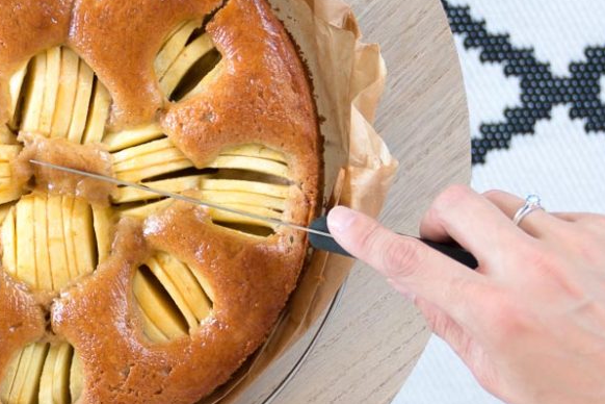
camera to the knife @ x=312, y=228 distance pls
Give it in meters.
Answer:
The knife @ x=312, y=228 sits about 0.697 m away.
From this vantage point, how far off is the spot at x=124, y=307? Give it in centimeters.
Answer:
Estimated at 71.1 cm.
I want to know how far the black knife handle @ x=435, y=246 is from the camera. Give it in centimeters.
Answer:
I'd estimate 66.5 cm.
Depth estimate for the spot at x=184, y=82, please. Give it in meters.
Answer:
0.737 m.
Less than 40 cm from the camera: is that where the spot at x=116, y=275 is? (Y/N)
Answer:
N
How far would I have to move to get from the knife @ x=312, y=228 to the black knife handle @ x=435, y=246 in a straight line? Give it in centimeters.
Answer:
I get 6.1 cm.
